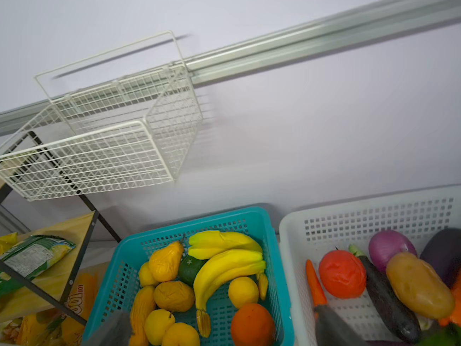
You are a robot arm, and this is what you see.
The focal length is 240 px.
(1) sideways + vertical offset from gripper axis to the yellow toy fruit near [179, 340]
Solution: 0.064 m to the left / 0.316 m down.
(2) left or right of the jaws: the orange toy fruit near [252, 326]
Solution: Right.
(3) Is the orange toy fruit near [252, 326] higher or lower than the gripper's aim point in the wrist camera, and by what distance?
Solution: 0.267 m down.
